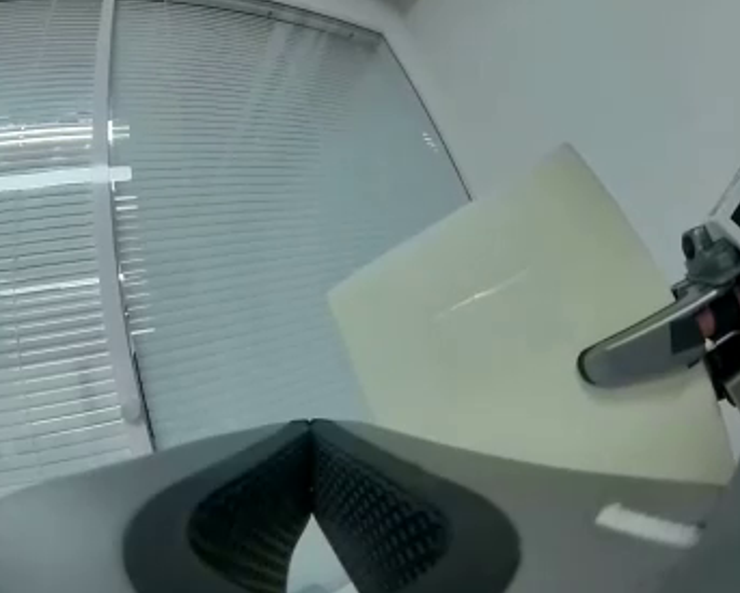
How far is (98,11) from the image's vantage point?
0.501 metres

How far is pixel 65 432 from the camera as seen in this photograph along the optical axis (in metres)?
0.361

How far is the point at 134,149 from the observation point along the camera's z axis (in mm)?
530

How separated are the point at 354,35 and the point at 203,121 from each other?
924mm

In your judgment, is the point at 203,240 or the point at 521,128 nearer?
the point at 203,240

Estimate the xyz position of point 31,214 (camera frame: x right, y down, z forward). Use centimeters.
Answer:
(-59.4, -13.6, 38.1)

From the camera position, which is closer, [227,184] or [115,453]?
[115,453]

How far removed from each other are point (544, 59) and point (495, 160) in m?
0.458

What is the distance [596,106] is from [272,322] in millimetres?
1282

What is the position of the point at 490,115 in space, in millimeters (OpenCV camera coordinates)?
(532, -754, 1243)

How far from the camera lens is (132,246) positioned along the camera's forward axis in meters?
0.496

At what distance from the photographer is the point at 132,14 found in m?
0.577

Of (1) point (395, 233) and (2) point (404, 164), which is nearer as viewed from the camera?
(1) point (395, 233)

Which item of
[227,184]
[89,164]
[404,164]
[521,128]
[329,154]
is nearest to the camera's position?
[89,164]

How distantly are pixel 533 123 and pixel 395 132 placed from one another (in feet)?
1.869

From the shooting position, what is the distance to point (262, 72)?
787mm

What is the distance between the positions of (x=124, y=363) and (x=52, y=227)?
0.925 feet

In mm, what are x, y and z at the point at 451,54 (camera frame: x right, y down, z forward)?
(424, -1129, 1308)

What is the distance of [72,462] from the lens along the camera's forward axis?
1.165 ft

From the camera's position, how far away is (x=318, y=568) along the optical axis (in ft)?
1.844

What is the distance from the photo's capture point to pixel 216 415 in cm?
52.0

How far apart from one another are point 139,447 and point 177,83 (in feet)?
2.685

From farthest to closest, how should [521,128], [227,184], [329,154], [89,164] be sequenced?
[521,128] → [329,154] → [227,184] → [89,164]
